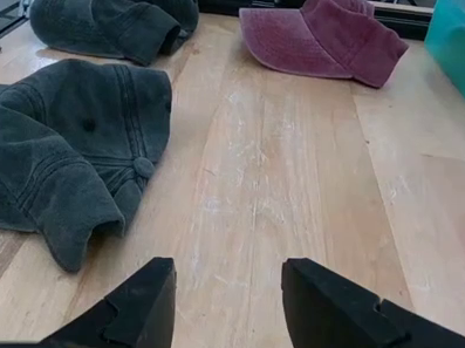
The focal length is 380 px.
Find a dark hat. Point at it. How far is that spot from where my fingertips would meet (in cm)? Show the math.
Where the fingertips would meet: pixel (230, 268), depth ≈ 10.9 cm
Dark hat: pixel (131, 24), depth ≈ 42.5 cm
Forward = object depth - fingertip depth = 42.5 - 10.9 = 31.6 cm
Right of the fingertips ≈ -7.9 cm
Down from the fingertips ≈ -21.8 cm
Straight-line distance = √(forward² + right² + down²) = √(31.6² + (-7.9)² + (-21.8)²) = 39.2 cm
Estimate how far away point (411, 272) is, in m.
0.24
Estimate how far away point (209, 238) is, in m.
0.25
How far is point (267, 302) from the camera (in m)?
0.21
